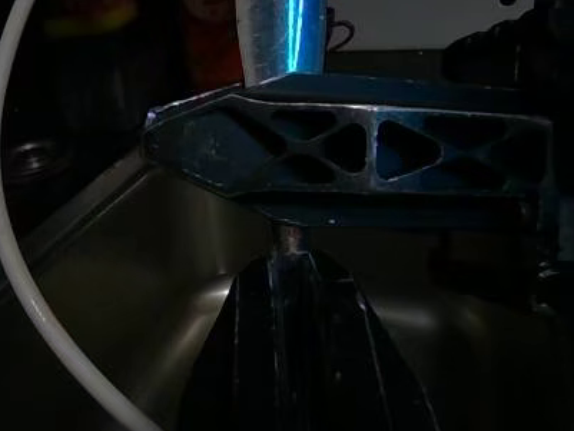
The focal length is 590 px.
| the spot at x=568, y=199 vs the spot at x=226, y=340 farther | The spot at x=568, y=199. |
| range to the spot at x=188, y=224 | 22.8 inches. |
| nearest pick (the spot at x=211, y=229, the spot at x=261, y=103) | The spot at x=261, y=103. |
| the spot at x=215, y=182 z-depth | 4.0 inches. |
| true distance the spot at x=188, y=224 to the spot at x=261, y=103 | 19.5 inches. |
